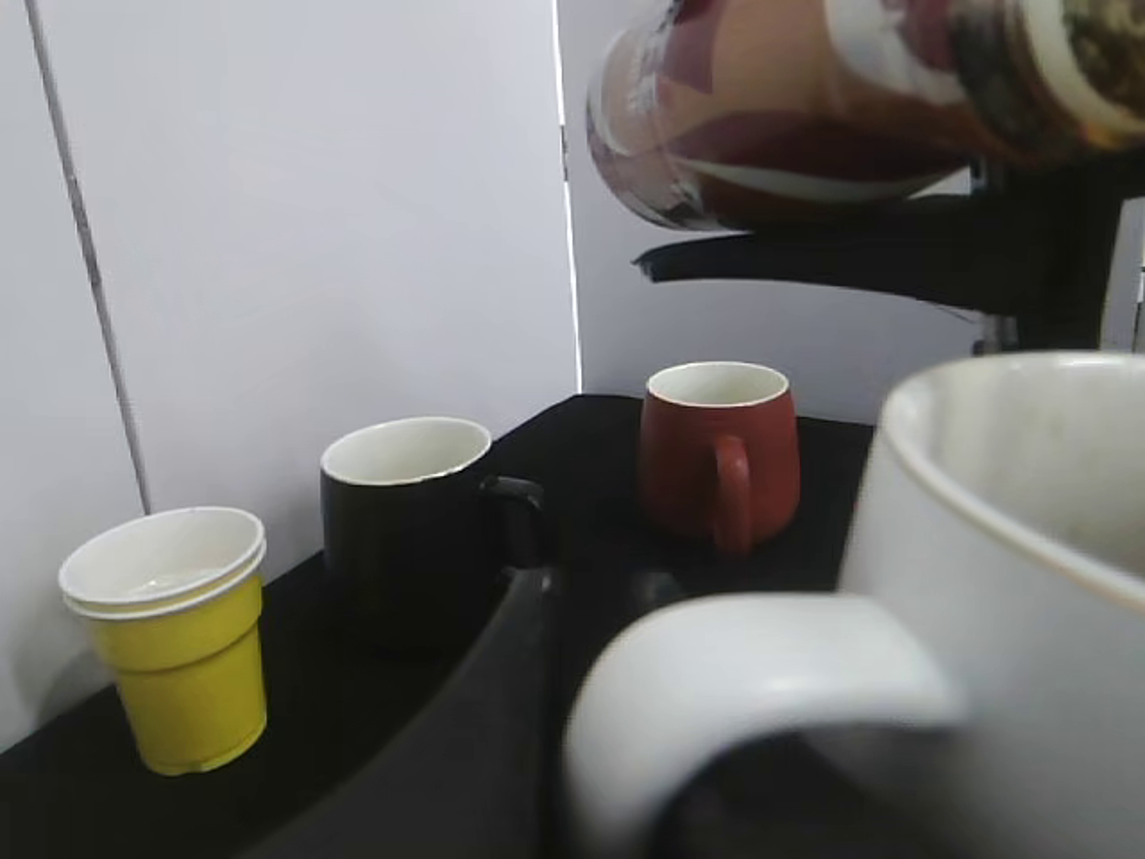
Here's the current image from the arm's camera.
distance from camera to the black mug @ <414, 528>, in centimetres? 39.8 centimetres
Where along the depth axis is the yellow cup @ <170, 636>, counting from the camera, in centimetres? 32.4 centimetres
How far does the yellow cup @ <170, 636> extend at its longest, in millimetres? 104 millimetres
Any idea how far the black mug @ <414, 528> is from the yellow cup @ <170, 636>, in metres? 0.109 metres
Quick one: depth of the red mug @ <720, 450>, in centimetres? 47.2 centimetres
